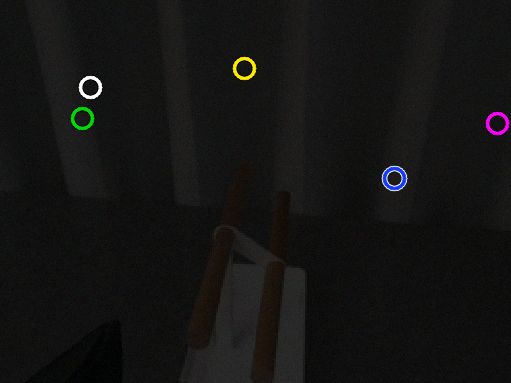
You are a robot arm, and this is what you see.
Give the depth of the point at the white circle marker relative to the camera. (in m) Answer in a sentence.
The camera sees the point at the white circle marker at a depth of 0.676 m.

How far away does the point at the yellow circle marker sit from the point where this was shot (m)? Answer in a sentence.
The camera is separated from the point at the yellow circle marker by 0.652 m.

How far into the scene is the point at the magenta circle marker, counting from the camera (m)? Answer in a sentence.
Looking through the camera, the point at the magenta circle marker is about 0.645 m away.

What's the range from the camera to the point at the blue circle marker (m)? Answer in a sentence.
The picture puts the point at the blue circle marker at a depth of 0.673 m.

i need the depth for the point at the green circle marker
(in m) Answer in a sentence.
In this image, the depth of the point at the green circle marker is roughly 0.692 m.

